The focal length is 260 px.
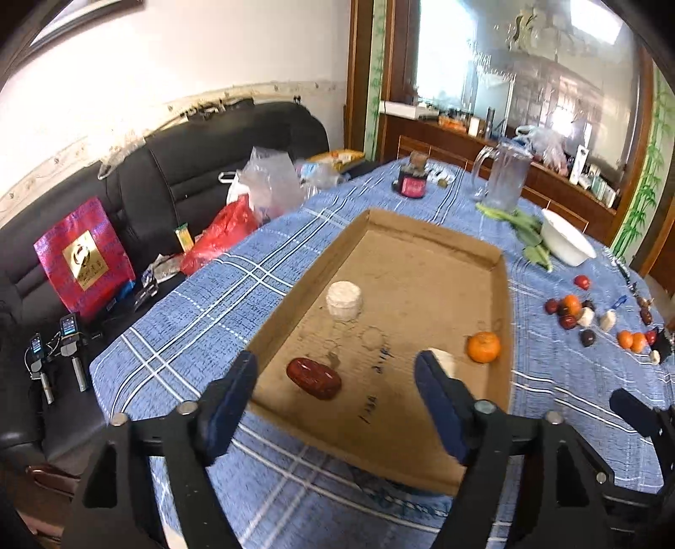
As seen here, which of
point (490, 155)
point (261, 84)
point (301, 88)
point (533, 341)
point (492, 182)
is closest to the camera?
point (533, 341)

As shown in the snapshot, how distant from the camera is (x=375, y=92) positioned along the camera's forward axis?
3.937 feet

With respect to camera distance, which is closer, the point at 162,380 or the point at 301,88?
the point at 162,380

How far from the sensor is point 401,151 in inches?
46.37

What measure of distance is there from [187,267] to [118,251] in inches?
11.64

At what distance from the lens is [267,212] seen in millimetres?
762

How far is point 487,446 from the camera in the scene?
51 millimetres

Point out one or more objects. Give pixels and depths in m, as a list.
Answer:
- cardboard tray (502, 304): 0.252 m
- blue checked table (203, 313): 0.244 m

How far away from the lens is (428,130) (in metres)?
0.987

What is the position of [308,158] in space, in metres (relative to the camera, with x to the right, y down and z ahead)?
(-0.141, -0.639, 1.206)

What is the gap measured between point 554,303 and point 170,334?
474 mm

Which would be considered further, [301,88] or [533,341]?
[301,88]

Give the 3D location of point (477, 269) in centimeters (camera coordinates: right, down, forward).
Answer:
(19.9, -2.1, 32.7)

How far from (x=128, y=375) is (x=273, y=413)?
0.144 m

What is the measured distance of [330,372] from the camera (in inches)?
7.57

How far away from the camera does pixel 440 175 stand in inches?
22.87

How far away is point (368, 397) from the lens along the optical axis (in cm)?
19.9

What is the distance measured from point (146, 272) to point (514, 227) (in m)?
1.090
